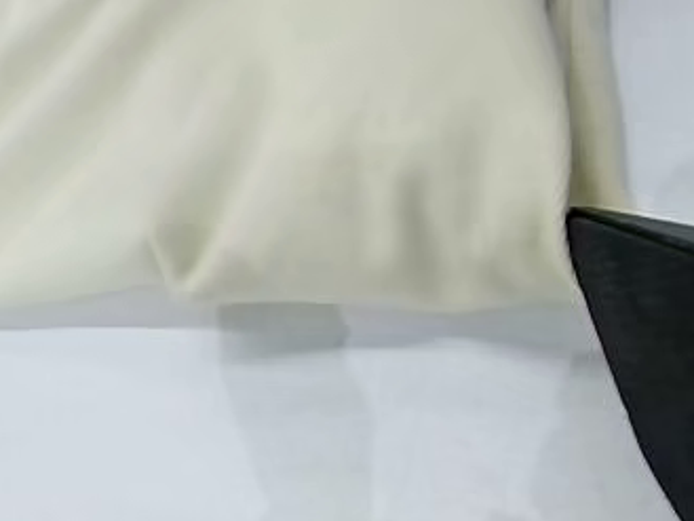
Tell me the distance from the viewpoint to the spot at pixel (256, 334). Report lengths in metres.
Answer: 0.166 metres
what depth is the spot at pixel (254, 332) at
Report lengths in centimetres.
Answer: 16.7 centimetres
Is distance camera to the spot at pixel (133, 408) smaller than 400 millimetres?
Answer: Yes
